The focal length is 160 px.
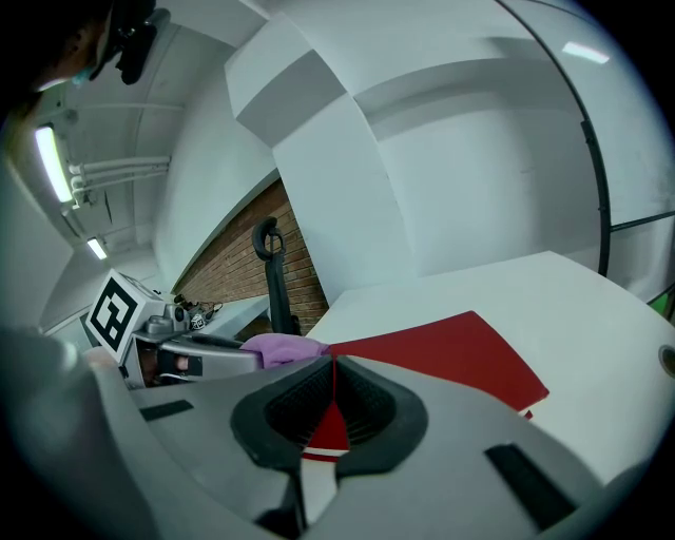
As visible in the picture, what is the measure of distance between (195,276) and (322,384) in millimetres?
2692

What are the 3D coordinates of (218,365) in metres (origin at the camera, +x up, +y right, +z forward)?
(-0.087, -0.112, 0.118)

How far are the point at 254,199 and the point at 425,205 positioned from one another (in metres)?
1.010

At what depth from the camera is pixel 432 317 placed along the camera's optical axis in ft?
1.015

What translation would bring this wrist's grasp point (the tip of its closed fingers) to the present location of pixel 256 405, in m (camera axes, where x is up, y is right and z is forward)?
(0.004, -0.023, -0.061)

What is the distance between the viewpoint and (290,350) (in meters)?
0.143

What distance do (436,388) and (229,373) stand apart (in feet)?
0.559

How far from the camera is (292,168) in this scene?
569mm

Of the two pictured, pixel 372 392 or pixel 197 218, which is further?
pixel 197 218

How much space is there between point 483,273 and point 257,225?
2.465ft

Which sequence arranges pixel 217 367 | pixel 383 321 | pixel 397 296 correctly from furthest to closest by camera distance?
1. pixel 397 296
2. pixel 383 321
3. pixel 217 367

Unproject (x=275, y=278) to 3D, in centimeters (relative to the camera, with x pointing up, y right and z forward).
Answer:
(-1.6, -18.8, 46.6)

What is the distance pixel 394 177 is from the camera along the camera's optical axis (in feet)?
1.895

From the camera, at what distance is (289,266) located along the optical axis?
1020 mm

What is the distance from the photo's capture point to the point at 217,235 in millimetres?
1244

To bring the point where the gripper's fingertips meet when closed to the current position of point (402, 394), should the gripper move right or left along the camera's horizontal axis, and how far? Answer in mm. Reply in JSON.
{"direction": "right", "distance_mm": 37}

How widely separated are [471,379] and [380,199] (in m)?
0.509

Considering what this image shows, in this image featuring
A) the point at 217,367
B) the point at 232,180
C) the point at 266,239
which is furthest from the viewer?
the point at 232,180

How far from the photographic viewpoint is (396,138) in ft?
1.697

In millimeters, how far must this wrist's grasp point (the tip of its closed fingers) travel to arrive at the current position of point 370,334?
258

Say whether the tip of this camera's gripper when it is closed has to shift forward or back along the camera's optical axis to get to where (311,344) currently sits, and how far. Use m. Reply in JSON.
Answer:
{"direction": "forward", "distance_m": 0.052}

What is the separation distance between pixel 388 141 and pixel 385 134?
37mm

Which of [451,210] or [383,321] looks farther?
[451,210]

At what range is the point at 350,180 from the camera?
0.501 metres

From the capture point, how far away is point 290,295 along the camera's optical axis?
110.9 centimetres

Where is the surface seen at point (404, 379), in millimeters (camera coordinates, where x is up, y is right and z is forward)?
(-59, 37, 75)

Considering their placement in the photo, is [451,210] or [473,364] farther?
[451,210]
